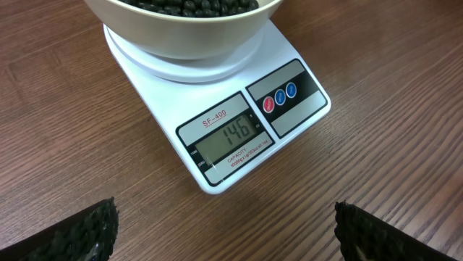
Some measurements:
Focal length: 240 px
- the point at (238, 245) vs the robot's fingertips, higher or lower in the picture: Lower.
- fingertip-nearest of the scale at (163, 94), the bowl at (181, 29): The bowl.
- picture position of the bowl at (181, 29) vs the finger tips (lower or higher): Higher.
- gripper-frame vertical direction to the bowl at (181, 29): Up.
